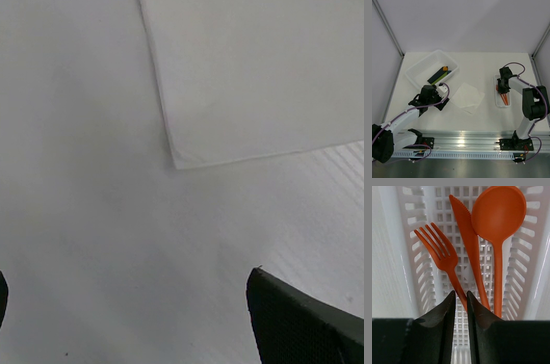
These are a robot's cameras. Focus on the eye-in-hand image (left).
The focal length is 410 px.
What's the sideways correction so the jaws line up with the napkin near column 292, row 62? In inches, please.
right 3 in
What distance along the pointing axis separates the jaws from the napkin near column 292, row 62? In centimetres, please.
11 cm
